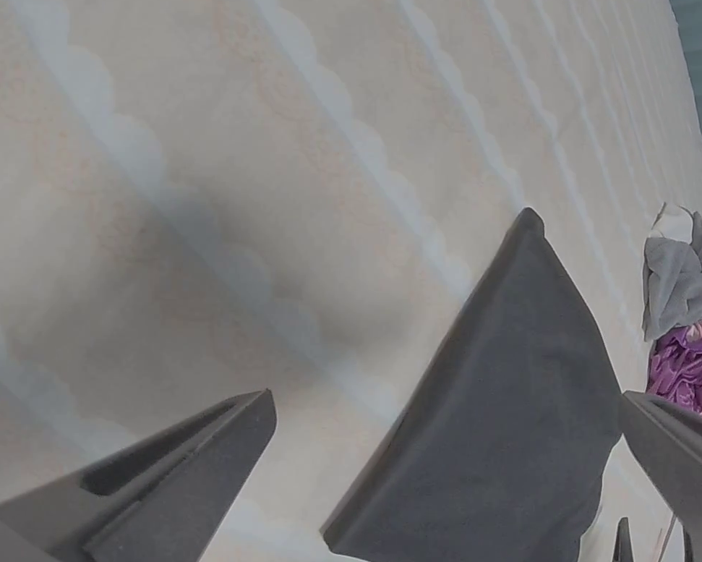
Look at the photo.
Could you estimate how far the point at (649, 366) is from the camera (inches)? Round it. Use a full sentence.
The point at (649, 366) appears at a camera distance of 18in.
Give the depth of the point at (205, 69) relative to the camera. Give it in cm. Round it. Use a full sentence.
From the viewpoint of this photo, the point at (205, 69) is 12cm away.
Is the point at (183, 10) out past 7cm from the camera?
Yes
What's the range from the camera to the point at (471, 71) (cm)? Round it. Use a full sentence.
The depth of the point at (471, 71) is 19cm.
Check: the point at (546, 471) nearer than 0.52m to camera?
Yes
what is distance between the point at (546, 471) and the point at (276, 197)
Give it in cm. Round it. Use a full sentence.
A string stretched from the point at (546, 471) to the point at (276, 197) would measure 28cm.
